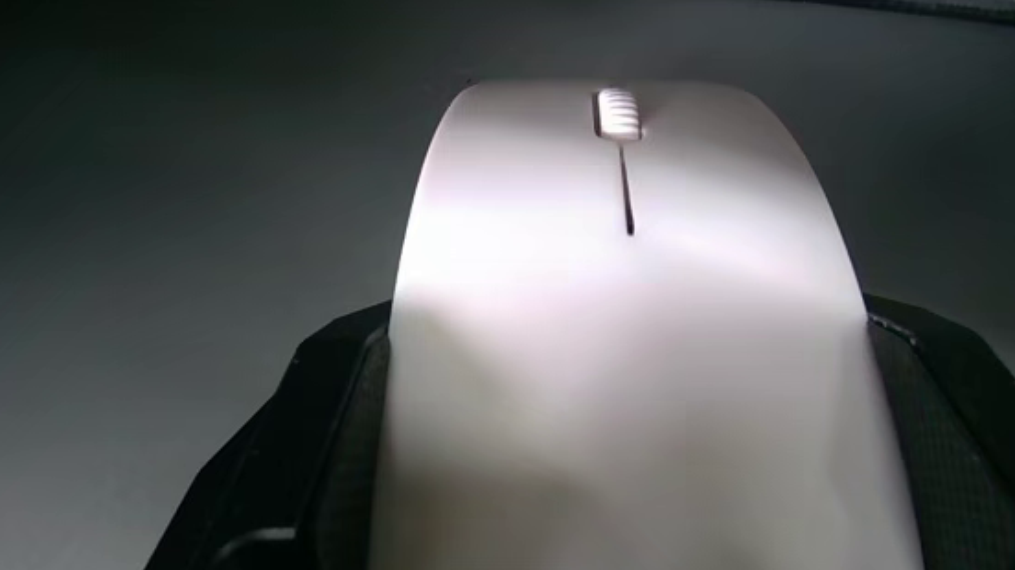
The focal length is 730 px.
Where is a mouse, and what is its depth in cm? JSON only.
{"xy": [644, 484], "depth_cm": 7.2}
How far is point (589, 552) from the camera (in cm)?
6.9
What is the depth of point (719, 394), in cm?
7.8
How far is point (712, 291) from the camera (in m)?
0.084
